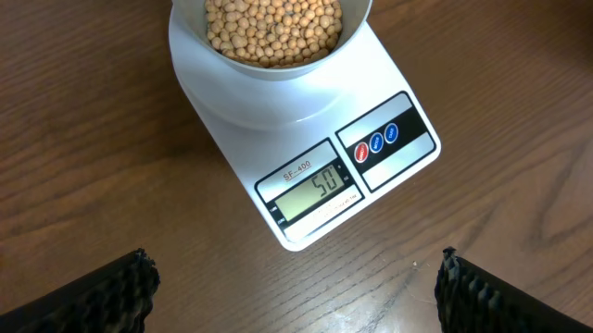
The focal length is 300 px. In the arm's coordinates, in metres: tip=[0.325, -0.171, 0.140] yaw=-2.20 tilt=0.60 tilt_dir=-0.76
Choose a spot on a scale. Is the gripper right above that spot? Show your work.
Scale: pixel (389, 79)
Going straight down, the gripper lands at: (282, 236)
Offset right in the picture ≈ 0.082 m
Offset up in the picture ≈ 0.123 m
Picture right, in the arm's axes = (cos(yaw), sin(yaw)) = (cos(-2.20), sin(-2.20)) = (-0.589, -0.808)
Picture up, in the arm's axes = (-sin(yaw), cos(yaw)) = (0.808, -0.589)
Move = offset right * picture right + offset up * picture up = 0.082 * (-0.589, -0.808) + 0.123 * (0.808, -0.589) = (0.051, -0.139) m
New position = tip + move = (0.325, -0.171) + (0.051, -0.139) = (0.376, -0.310) m
Length of the move = sqrt(0.051^2 + (-0.139)^2) = 0.148 m
Lined up (within 0.02 m)? 0.148 >= 0.02, so no
